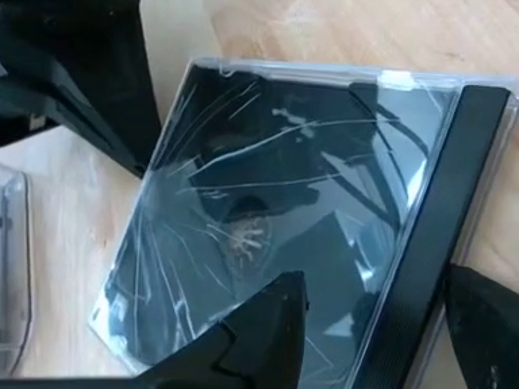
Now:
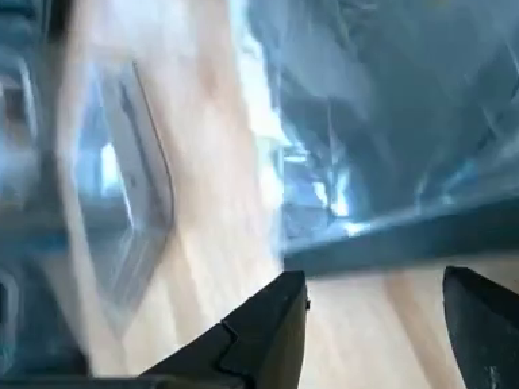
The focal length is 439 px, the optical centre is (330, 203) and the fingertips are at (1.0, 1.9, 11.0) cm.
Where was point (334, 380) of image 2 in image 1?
out of view
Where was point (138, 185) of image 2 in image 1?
out of view
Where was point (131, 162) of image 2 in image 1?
out of view
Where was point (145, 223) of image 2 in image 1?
out of view
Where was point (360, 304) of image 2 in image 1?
out of view
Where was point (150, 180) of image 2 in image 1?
[5, 311]
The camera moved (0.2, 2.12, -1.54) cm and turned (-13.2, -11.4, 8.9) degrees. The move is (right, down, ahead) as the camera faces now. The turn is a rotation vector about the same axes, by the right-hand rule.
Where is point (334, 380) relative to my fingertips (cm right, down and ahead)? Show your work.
Same point in image 1: out of view, so can't triangulate
Depth by eye ≈ 15.6 cm
Right of the camera = (x - centre x) · depth / focal length = (334 - 330) · 15.6 / 439 = 0.1 cm
Down from the camera = (y - centre y) · depth / focal length = (380 - 203) · 15.6 / 439 = 6.3 cm
Offset = (right, down, depth) - fingertips = (0.1, 6.3, 15.6) - (1.0, 1.9, 11.0) = (-0.9, 4.4, 4.6) cm
Between the fingers? no
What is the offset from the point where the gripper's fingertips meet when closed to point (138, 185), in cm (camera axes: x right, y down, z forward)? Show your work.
Same point in image 1: out of view, so can't triangulate
Depth by eye ≈ 27.8 cm
Right of the camera = (x - centre x) · depth / focal length = (138 - 330) · 27.8 / 439 = -12.2 cm
Down from the camera = (y - centre y) · depth / focal length = (185 - 203) · 27.8 / 439 = -1.1 cm
Offset = (right, down, depth) - fingertips = (-12.2, -1.1, 27.8) - (1.0, 1.9, 11.0) = (-13.2, -3.0, 16.8) cm
Between the fingers? no
